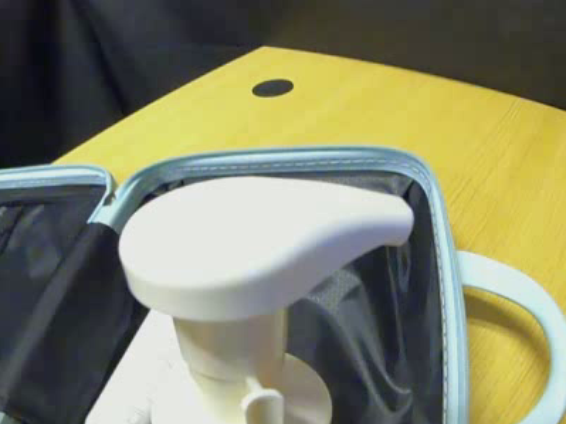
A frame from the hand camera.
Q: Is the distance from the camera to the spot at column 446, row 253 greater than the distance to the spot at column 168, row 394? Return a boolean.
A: True
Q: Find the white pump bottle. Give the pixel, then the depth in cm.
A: column 241, row 406, 9 centimeters
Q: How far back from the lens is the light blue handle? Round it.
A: 19 centimeters.
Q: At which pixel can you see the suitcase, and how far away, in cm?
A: column 277, row 155, 31 centimeters
